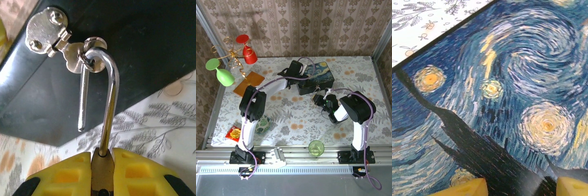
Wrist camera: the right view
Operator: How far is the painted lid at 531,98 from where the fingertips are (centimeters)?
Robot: About 4.9 cm straight-line.
